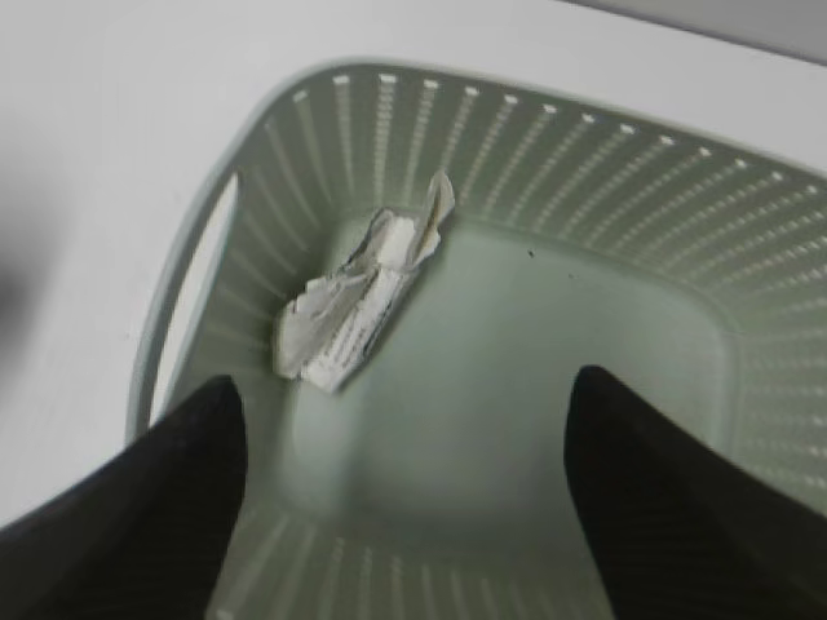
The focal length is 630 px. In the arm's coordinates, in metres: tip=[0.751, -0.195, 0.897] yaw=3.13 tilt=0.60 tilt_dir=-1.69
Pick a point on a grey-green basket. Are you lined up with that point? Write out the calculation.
Grey-green basket: pixel (517, 155)
Spot straight below the gripper: (382, 407)
Error right in the picture ≈ 0.037 m
Error up in the picture ≈ 0.074 m
Picture right, in the arm's axes = (cos(yaw), sin(yaw)) = (cos(3.13), sin(3.13)) = (-1.000, 0.012)
Picture up, in the arm's axes = (-sin(yaw), cos(yaw)) = (-0.012, -1.000)
Move = error right * picture right + error up * picture up = 0.037 * (-1.000, 0.012) + 0.074 * (-0.012, -1.000) = (-0.038, -0.074) m
Goal = tip + move = (0.751, -0.195) + (-0.038, -0.074) = (0.713, -0.269) m
Distance to move = sqrt((-0.038)^2 + (-0.074)^2) = 0.083 m
Lined up (within 0.02 m)? 0.083 >= 0.02, so no
